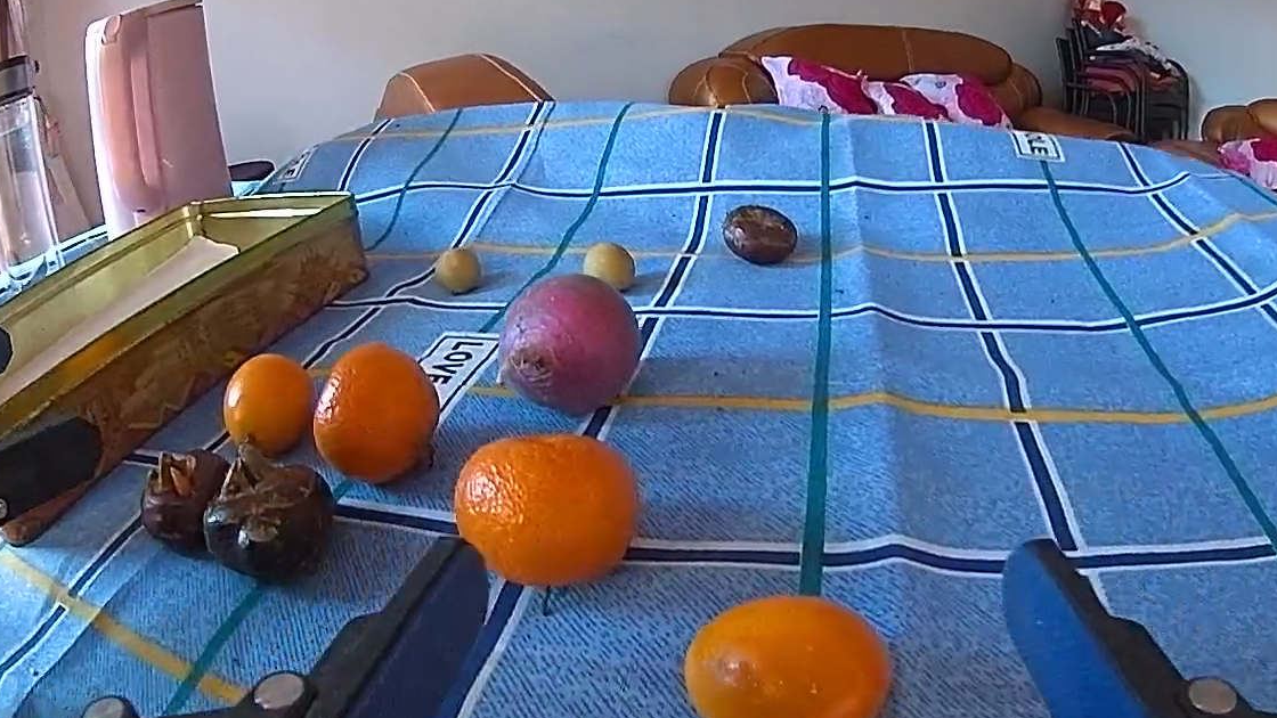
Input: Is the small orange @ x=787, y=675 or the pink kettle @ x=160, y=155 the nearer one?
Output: small orange
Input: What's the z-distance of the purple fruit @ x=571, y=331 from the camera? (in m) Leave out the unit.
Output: 0.229
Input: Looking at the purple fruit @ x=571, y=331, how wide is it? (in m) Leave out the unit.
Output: 0.050
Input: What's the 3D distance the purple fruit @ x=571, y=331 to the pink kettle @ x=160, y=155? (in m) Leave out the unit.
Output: 0.492
